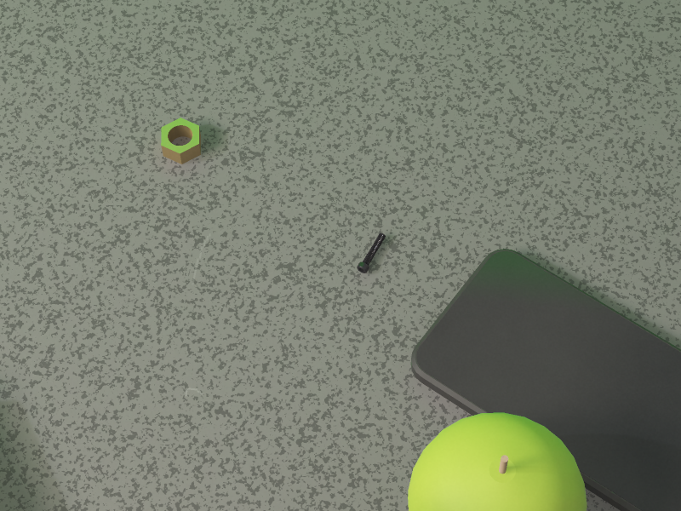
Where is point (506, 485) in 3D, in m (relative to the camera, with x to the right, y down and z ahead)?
(0.056, 0.077, 0.520)

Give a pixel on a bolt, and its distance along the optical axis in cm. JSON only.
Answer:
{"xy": [370, 254], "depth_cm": 63.0}

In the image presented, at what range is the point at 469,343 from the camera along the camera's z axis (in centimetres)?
60.3

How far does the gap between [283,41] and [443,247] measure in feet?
0.416

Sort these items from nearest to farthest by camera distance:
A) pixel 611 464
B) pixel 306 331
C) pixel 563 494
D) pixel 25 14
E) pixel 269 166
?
1. pixel 563 494
2. pixel 611 464
3. pixel 306 331
4. pixel 269 166
5. pixel 25 14

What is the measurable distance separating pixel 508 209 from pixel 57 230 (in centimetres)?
18.8

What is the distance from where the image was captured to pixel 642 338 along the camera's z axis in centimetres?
60.3

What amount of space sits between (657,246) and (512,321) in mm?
73

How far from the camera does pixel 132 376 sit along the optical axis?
0.608 m

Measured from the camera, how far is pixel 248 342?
614mm

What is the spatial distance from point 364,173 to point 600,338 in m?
0.124

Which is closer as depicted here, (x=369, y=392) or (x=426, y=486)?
(x=426, y=486)

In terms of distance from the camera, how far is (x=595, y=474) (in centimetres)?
57.5

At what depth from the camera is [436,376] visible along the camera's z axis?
596 mm

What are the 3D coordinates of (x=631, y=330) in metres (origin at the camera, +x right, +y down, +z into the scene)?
(0.114, 0.029, 0.605)

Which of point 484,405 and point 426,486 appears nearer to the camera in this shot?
point 426,486

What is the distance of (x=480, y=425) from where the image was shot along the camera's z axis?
0.537 metres

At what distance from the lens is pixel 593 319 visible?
1.992ft
